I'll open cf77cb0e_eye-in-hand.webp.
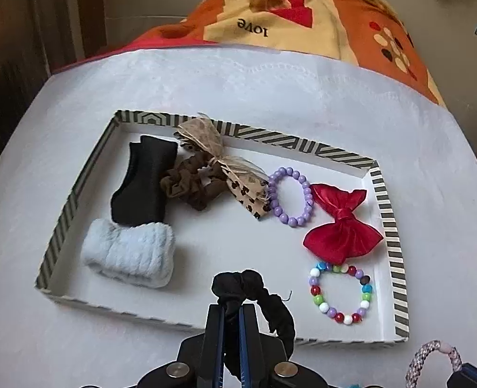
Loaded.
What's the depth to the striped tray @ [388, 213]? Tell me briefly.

About 301 mm.

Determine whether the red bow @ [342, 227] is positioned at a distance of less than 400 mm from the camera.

Yes.

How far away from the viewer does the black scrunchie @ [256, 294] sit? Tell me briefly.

Looks like 125 mm.

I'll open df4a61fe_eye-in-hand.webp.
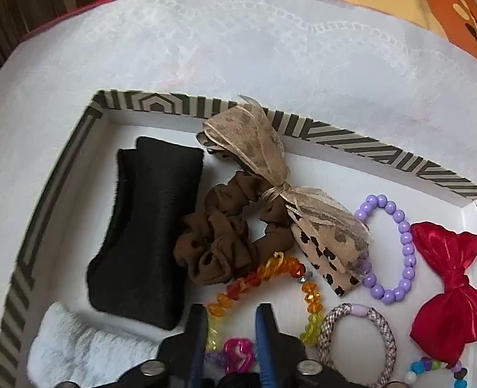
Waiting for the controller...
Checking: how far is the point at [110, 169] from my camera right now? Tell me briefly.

Estimated at 188 mm.

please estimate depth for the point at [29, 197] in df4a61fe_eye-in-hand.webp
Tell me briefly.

170 mm from the camera.

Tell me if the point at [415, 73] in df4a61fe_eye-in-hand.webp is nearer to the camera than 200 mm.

No.

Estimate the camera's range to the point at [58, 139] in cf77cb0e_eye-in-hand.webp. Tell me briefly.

Somewhere near 323 mm.

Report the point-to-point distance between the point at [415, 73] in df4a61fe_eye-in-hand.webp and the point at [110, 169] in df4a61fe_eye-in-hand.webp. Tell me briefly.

Close to 295 mm.

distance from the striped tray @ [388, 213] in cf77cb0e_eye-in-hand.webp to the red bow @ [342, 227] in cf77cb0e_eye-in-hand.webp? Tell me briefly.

64 mm

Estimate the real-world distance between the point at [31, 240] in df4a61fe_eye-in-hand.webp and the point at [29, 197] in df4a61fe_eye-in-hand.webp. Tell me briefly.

61 mm

